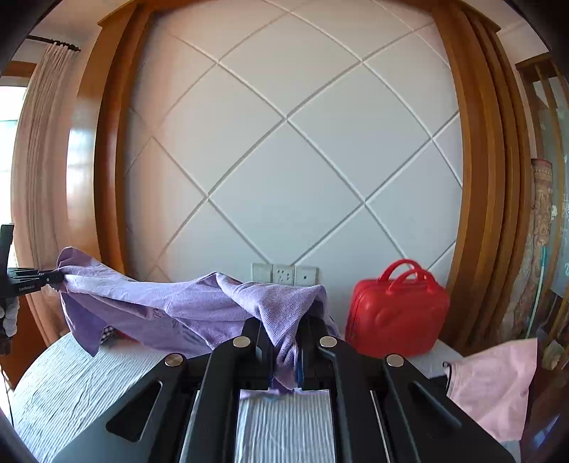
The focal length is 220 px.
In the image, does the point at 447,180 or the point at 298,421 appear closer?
the point at 298,421

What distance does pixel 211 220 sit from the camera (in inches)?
32.64

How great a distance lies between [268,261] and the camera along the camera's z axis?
851 millimetres

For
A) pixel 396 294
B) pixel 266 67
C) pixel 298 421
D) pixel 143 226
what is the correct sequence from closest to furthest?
pixel 298 421, pixel 396 294, pixel 266 67, pixel 143 226

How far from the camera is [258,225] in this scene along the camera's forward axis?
0.818m

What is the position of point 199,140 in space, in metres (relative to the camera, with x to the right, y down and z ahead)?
(-0.327, -0.397, 0.749)

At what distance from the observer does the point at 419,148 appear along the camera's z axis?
2.252 ft

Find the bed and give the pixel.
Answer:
(70, 385)

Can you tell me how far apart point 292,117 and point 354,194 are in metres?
0.360

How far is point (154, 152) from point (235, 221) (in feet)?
1.581

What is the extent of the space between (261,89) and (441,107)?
2.506 feet

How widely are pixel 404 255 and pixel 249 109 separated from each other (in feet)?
2.737

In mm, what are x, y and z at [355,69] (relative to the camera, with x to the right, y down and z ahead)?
(284, -675, 627)

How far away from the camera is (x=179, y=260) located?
88.7 cm

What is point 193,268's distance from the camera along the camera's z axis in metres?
0.890

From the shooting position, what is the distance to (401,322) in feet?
1.570

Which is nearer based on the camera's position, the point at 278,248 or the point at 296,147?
the point at 296,147

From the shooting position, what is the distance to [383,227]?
78.0cm
